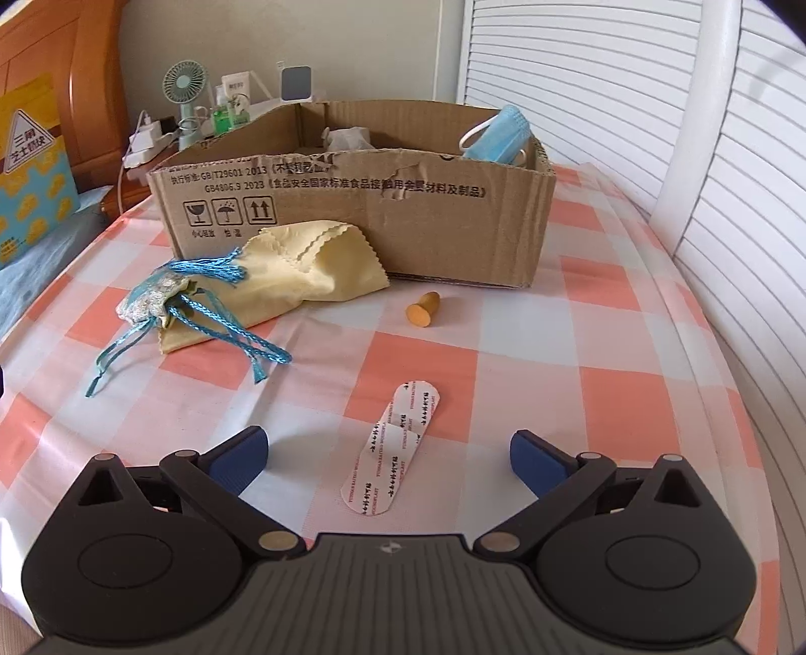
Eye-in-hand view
(1) the plaster strip at (391, 449) how wide
(in m)
Solution: 0.020 meters.
